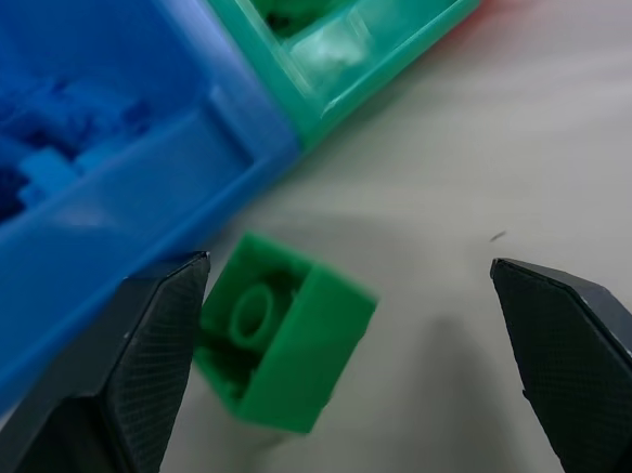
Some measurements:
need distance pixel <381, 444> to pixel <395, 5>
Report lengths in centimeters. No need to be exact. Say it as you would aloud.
fourteen centimetres
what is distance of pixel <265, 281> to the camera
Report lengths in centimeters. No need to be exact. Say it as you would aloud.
ten centimetres
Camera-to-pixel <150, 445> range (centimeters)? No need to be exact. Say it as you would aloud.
seven centimetres
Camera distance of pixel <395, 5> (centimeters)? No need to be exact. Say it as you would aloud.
fifteen centimetres
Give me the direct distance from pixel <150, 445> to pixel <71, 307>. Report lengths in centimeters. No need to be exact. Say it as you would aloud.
four centimetres
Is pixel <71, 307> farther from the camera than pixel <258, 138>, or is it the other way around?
pixel <258, 138>
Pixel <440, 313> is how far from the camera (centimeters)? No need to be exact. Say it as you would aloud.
twelve centimetres
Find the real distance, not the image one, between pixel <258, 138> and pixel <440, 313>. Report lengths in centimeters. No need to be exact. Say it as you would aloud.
seven centimetres
